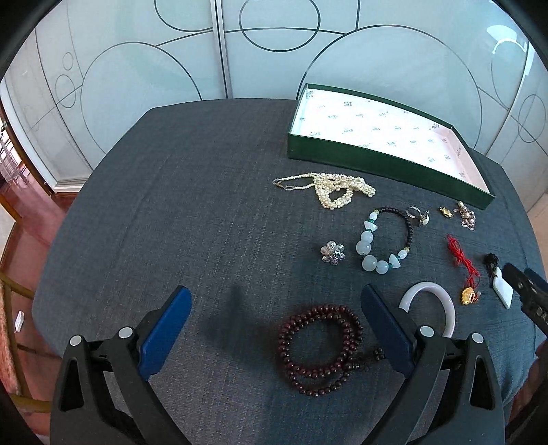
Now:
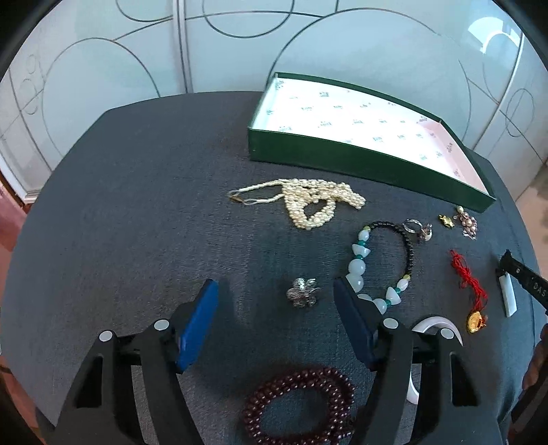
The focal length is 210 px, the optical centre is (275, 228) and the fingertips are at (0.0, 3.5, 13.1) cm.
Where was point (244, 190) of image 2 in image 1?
[284, 179]
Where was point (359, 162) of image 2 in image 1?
[374, 163]
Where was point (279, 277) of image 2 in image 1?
[310, 241]
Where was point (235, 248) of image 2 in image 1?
[278, 219]
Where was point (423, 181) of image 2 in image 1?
[428, 179]
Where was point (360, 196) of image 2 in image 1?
[371, 187]
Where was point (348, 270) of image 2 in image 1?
[360, 238]
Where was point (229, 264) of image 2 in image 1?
[274, 230]
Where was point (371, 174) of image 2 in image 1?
[383, 172]
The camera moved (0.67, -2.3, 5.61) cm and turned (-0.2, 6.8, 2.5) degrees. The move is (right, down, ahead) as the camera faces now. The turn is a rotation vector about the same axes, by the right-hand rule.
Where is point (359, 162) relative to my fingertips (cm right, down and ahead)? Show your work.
In image 1: (374, 163)
Lens distortion: too large to triangulate
Depth by eye ≈ 17.6 cm
Right of the camera ≈ 7.7 cm
Down from the camera ≈ -6.1 cm
From the fingertips = (right, down, depth) - fingertips = (7.7, -6.1, 17.6) - (0.0, 3.5, 13.1) = (7.7, -9.6, 4.5) cm
Would the fingertips close on that exact spot? no
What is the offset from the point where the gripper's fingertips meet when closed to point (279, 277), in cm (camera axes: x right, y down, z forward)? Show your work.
In image 1: (310, 241)
Lens distortion: small
Without the rotation = (310, 241) rotated by (0.2, -6.8, -2.5) degrees = (285, 239)
Parallax in y = 239 - 277 = -38 px
Pixels from centre = 239 - 228 = 11 px
Depth = (focal length * move down - pixels from centre * move ahead) / parallax = (210 * (-2.3) - 11 * 5.61) / (-38) = (-483 - 61.71) / (-38) = -544.71 / (-38) = 14.3 cm
Right of the camera = (x - centre x) * depth / focal length = (279 - 275) * 14.3 / 210 = 0.3 cm
Down from the camera = (y - centre y) * depth / focal length = (277 - 228) * 14.3 / 210 = 3.3 cm
From the fingertips = (right, down, depth) - fingertips = (0.3, 3.3, 14.3) - (0.0, 3.5, 13.1) = (0.3, -0.2, 1.2) cm
Would the fingertips close on that exact spot? maybe
